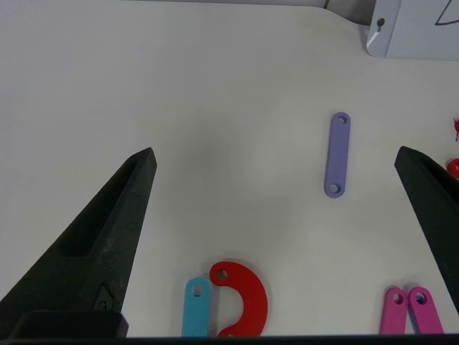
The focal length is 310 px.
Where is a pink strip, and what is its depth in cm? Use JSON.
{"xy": [394, 305], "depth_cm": 26.0}
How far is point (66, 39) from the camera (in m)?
0.33
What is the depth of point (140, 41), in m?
0.33
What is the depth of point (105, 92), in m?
0.31
